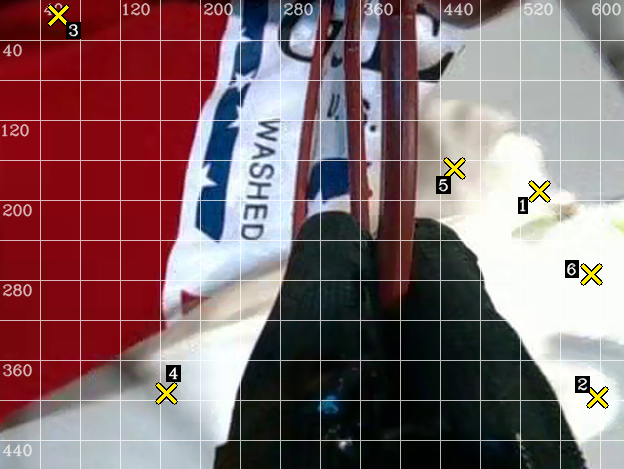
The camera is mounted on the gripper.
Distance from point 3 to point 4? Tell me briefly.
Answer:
About 0.182 m.
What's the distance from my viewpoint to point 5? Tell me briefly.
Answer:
Around 0.396 m.
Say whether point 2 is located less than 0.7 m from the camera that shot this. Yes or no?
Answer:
Yes.
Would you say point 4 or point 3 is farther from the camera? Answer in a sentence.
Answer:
That's point 3.
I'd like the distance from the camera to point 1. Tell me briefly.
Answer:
Roughly 0.442 m from the viewpoint.
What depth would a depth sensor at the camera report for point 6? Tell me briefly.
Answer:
0.412 m.
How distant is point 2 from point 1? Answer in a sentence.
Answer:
I get 0.152 m.
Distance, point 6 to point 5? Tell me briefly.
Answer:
Close to 0.126 m.
